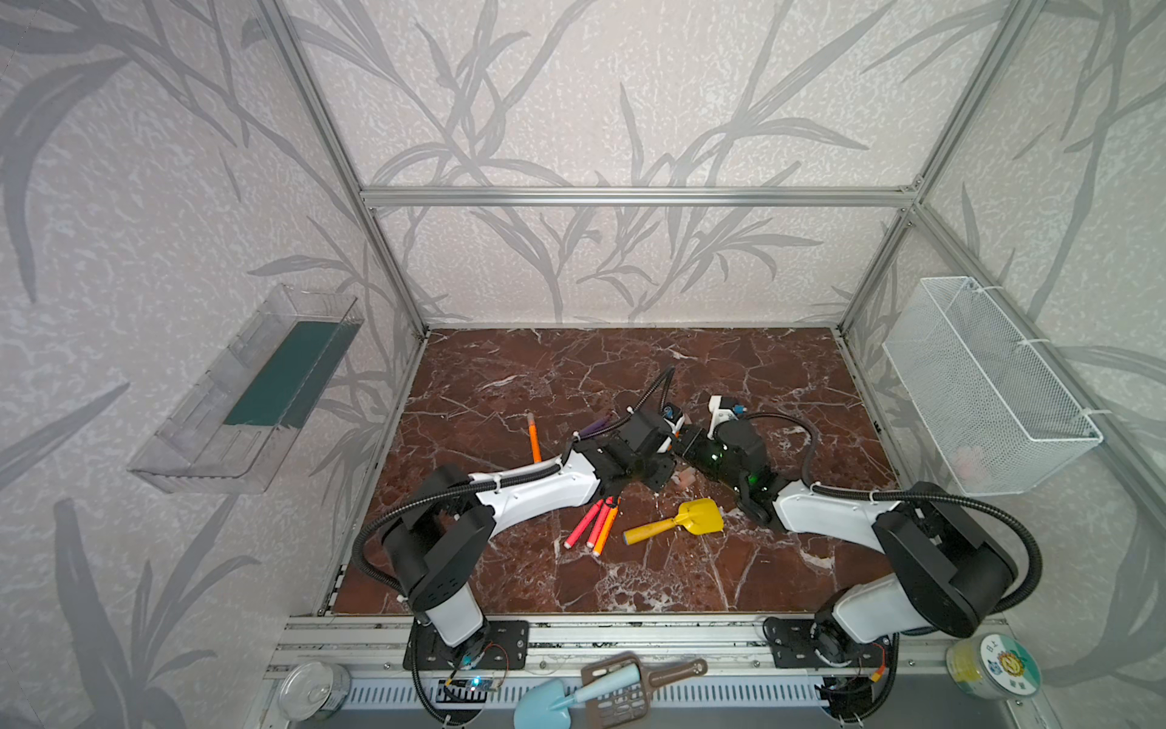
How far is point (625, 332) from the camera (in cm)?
123.2
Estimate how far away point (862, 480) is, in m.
0.956
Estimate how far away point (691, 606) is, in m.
0.796
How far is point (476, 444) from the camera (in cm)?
100.7
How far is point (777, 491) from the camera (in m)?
0.660
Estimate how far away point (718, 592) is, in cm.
81.1
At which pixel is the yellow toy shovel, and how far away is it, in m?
(701, 516), 0.898 m
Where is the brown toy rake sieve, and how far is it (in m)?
(596, 669), 0.729 m
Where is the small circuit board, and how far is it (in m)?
(482, 684), 0.715 m
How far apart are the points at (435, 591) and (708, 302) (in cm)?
97.8
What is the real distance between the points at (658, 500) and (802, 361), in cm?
54.9
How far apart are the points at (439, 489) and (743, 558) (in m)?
0.618
